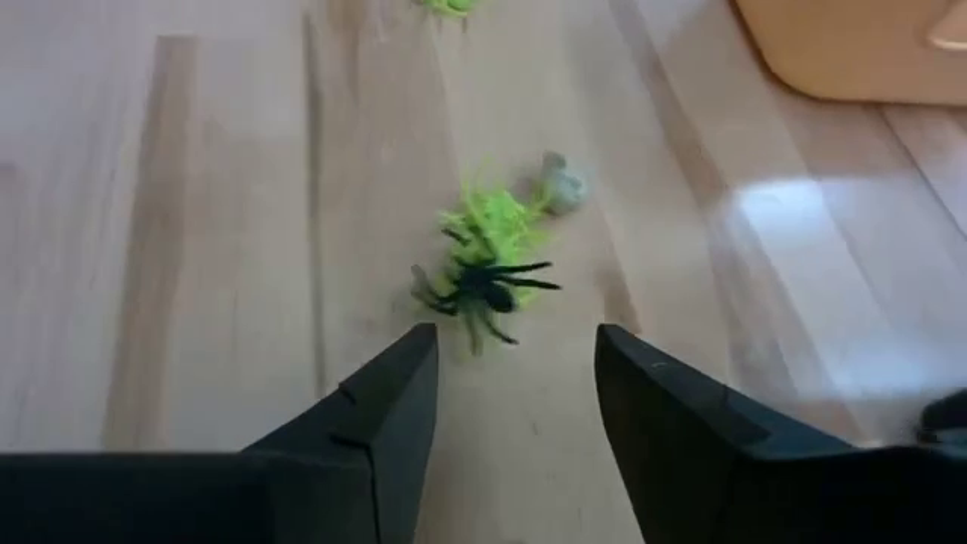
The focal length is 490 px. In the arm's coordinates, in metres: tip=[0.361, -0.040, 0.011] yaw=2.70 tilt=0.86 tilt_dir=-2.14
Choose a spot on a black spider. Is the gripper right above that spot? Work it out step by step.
Black spider: at (481, 295)
Spot straight below the gripper: (510, 373)
Error right in the picture ≈ -0.008 m
Error up in the picture ≈ 0.021 m
Picture right, in the arm's axes = (cos(yaw), sin(yaw)) = (cos(2.70), sin(2.70)) = (-0.904, 0.427)
Picture up, in the arm's axes = (-sin(yaw), cos(yaw)) = (-0.427, -0.904)
Move = error right · picture right + error up · picture up = -0.008 · (-0.904, 0.427) + 0.021 · (-0.427, -0.904) = (-0.002, -0.022) m
Goal = tip + move = (0.361, -0.040) + (-0.002, -0.022) = (0.359, -0.062) m
Length of the move = √((-0.002)² + (-0.022)²) = 0.022 m
Lined up (within 0.02 m)? 0.022 ≥ 0.02, so no
